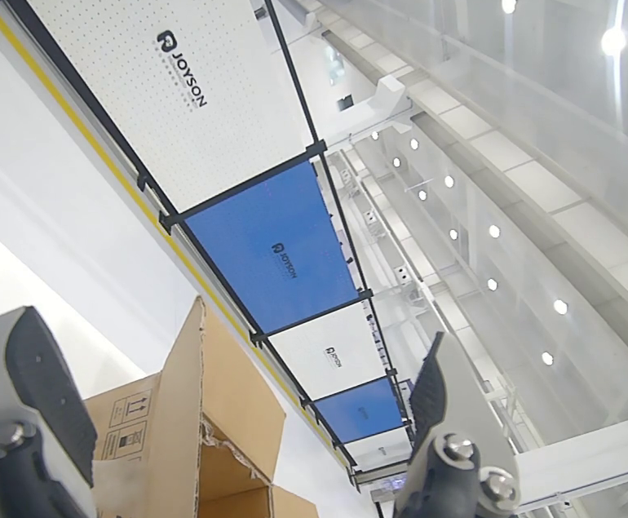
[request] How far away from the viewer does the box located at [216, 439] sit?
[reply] approximately 0.5 m
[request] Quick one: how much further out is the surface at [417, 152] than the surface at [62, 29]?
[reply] approximately 8.3 m
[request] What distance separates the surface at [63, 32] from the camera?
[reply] approximately 1.8 m
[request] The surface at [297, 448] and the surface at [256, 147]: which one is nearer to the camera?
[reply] the surface at [256, 147]
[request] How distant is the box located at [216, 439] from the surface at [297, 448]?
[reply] approximately 3.3 m
